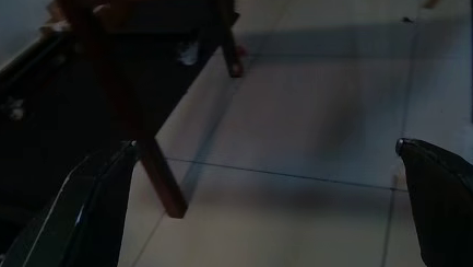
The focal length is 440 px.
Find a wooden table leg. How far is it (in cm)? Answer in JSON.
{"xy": [87, 30], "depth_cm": 73.8}
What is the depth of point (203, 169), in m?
1.10
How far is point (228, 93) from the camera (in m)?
1.32
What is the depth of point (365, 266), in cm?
82.1
